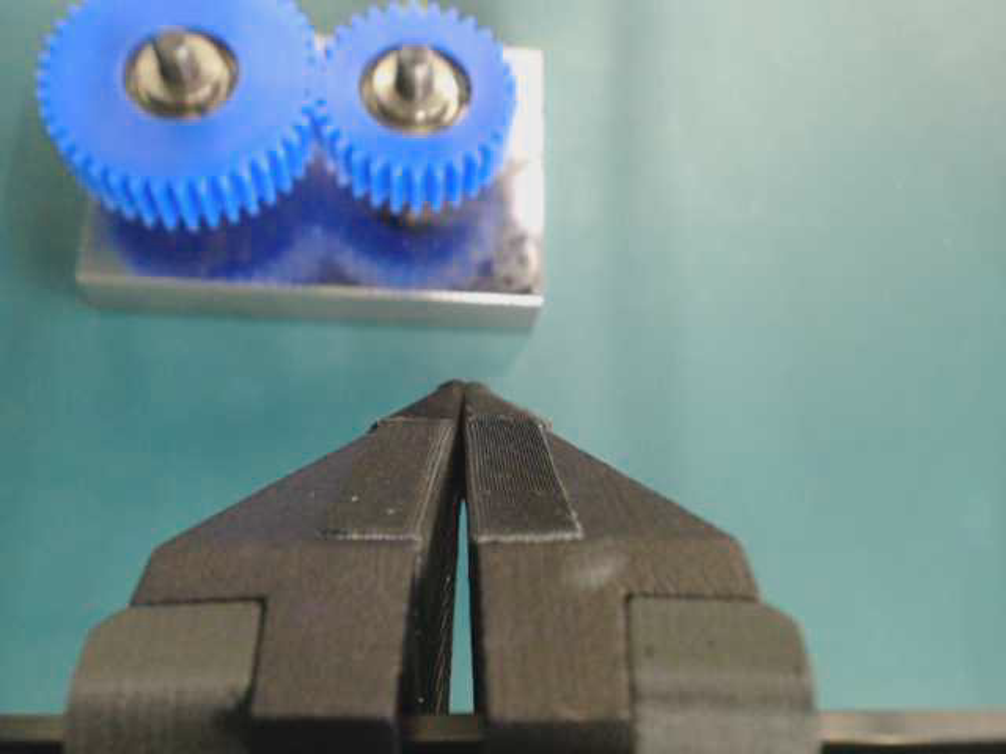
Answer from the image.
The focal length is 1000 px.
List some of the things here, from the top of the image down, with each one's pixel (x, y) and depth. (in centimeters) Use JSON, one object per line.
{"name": "blue plastic gear", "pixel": [233, 161], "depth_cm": 27.5}
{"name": "blue plastic gear", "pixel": [382, 165], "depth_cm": 27.9}
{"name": "silver metal plate", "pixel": [321, 252], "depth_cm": 31.2}

